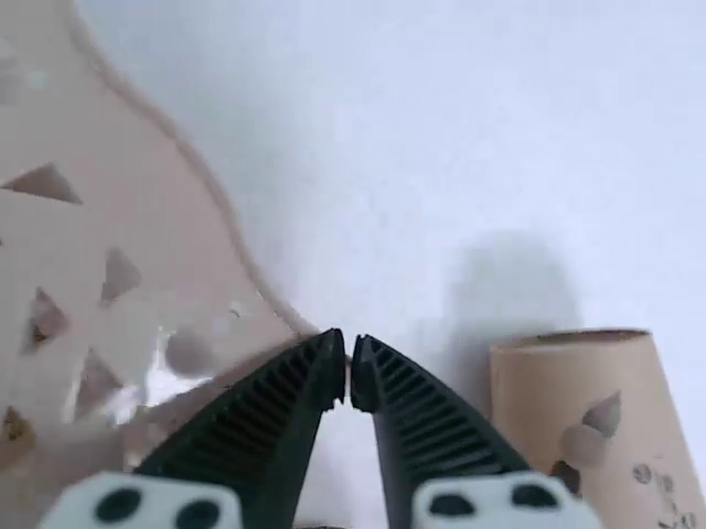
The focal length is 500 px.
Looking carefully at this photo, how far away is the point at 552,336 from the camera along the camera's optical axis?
18.0 cm

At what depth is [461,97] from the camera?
0.616ft

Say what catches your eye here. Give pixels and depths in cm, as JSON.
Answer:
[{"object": "cup", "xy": [585, 419], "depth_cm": 14.6}]

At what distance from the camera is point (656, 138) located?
0.667 ft

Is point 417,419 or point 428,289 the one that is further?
point 428,289

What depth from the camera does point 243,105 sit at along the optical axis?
174 millimetres

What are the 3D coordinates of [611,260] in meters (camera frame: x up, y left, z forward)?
(0.002, -0.101, 0.203)

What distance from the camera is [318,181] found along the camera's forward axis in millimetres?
180

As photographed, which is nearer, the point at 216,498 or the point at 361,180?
the point at 216,498

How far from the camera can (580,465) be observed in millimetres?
145

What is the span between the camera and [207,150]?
0.173 meters

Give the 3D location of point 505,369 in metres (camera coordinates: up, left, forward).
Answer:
(-0.035, -0.046, 0.164)

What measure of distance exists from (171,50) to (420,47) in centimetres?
8.7

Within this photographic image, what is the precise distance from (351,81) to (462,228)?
0.069 metres

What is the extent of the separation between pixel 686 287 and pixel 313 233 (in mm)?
158

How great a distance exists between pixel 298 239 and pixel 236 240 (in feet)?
0.071

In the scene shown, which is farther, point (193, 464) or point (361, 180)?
point (361, 180)

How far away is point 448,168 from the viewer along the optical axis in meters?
0.189
